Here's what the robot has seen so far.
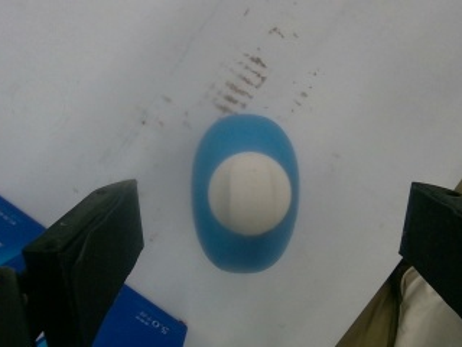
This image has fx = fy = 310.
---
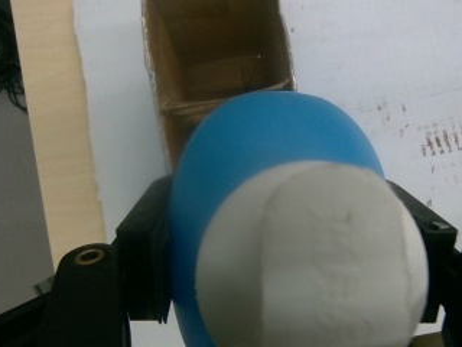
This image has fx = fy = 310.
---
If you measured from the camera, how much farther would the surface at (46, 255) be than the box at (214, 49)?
around 735 mm
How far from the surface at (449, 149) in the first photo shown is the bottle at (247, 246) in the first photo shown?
around 285 mm
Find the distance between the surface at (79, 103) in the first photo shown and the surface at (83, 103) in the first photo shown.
around 3 mm
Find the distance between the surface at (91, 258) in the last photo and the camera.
around 72 mm
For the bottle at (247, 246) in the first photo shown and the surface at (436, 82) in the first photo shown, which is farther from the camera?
the surface at (436, 82) in the first photo shown
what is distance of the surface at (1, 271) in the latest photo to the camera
around 1114 mm
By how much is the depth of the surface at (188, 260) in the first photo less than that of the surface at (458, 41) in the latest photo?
78 mm
